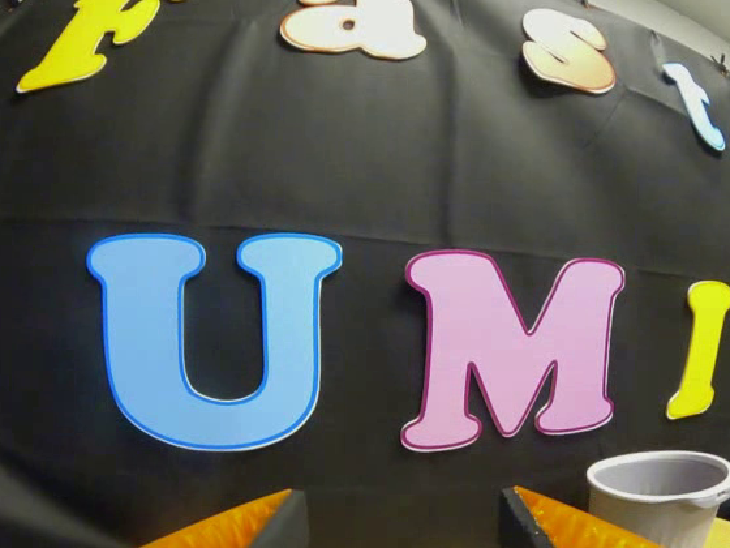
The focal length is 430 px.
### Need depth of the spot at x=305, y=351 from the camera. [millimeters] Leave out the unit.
490

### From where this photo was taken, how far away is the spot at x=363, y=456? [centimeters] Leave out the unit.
50.2

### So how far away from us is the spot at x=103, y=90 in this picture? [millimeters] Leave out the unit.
485

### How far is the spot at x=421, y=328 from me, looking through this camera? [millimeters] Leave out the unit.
519

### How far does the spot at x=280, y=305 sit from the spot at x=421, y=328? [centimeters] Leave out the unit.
17.8

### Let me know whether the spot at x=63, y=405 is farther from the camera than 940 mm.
no

